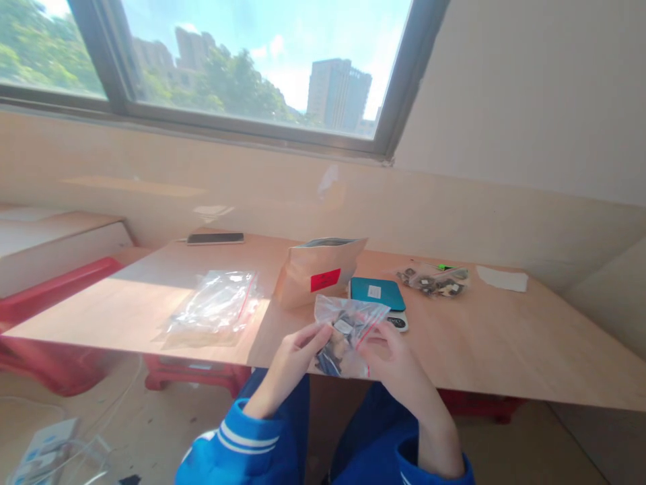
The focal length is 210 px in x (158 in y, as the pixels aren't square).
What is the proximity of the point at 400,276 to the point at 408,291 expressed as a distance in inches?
2.62

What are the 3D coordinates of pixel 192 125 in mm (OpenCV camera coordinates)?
(-349, -421, 617)

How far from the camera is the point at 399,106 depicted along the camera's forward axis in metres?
0.519

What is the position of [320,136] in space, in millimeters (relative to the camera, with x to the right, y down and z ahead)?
(-5, -385, 592)

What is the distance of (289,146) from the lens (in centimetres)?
61.1

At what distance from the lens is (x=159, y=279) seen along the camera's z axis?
55.4 cm

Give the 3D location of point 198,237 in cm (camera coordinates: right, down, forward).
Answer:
(-38.9, -1.8, 71.5)

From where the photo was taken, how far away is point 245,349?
38.9 centimetres

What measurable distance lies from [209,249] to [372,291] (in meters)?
0.511

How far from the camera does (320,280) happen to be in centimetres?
43.3

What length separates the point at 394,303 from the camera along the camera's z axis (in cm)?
48.3

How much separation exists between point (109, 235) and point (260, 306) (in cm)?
68.8

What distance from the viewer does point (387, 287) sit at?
550 mm

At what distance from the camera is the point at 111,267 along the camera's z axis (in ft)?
2.485

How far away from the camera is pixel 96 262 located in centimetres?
76.0

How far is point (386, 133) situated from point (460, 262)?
0.614m
